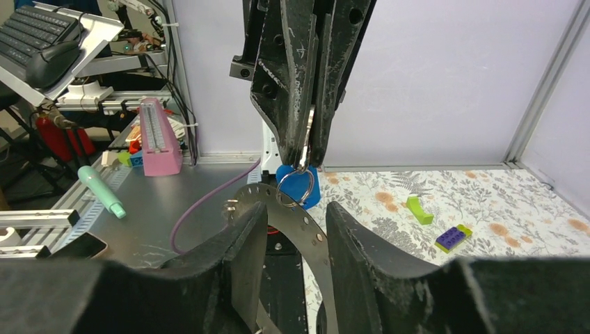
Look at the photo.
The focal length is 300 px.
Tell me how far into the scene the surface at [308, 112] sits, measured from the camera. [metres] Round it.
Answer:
About 0.14 m.
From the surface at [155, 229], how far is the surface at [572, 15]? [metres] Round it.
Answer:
About 1.15 m.
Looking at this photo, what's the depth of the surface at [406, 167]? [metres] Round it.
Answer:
About 0.90 m.
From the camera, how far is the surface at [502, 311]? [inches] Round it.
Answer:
About 1 in.
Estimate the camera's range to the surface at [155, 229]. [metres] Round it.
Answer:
About 0.67 m.
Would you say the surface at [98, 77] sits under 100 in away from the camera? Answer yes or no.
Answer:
Yes.
